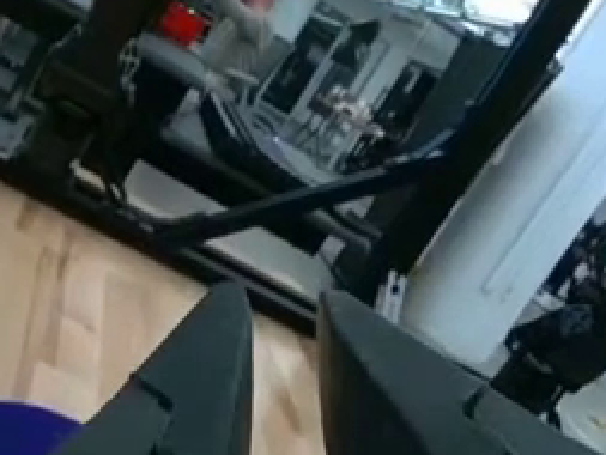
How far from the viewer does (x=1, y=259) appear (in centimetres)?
59.2

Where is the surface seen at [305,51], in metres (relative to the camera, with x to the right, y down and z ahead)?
(0.003, -1.077, 4.719)

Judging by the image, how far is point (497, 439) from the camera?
0.224 feet

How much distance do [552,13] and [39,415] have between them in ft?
2.195

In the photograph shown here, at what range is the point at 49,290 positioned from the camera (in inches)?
23.21

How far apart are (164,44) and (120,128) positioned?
1.454 feet

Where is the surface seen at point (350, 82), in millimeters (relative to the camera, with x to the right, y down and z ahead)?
(274, -875, 4689)

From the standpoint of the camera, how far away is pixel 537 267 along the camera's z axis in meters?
4.302

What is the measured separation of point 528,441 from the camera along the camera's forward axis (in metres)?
0.068

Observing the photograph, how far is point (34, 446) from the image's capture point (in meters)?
0.346

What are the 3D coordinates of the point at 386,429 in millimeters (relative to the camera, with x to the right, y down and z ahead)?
(8, 19, 77)

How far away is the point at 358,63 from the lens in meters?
4.689

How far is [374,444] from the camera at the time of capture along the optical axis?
81 mm

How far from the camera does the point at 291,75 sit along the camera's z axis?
4.740 meters

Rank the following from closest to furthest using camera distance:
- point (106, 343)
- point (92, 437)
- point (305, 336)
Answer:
1. point (92, 437)
2. point (106, 343)
3. point (305, 336)

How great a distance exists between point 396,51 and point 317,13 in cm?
54.9

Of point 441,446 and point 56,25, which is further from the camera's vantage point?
point 56,25

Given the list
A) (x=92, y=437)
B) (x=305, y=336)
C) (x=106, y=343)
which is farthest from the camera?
(x=305, y=336)

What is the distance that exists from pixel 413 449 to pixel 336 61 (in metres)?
4.739

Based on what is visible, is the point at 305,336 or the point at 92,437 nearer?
the point at 92,437

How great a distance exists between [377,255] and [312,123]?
388.6 centimetres

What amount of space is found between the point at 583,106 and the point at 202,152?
11.476 ft

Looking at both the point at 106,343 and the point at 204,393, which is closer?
the point at 204,393
